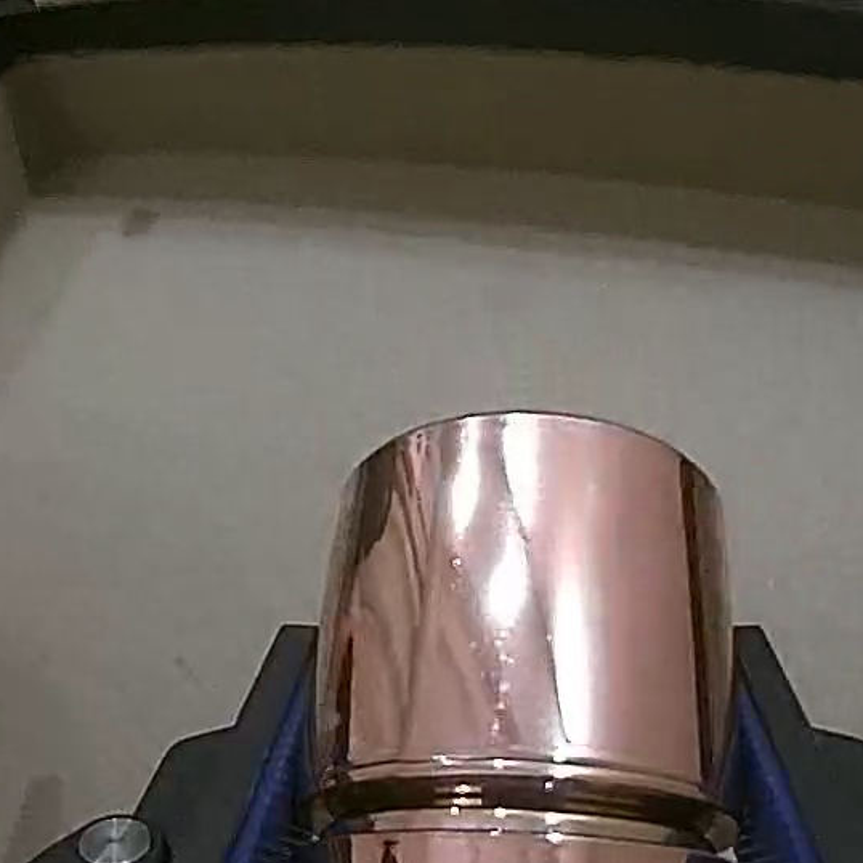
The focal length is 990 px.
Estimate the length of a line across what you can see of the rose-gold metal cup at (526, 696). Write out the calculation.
Physical size ≈ 4.1 cm
Edge pixels: (316, 696), (733, 696)
Size in pixels = 733 − 316 = 417 px
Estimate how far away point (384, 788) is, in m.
0.08
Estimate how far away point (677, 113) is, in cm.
20.9
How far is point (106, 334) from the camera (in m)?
0.23
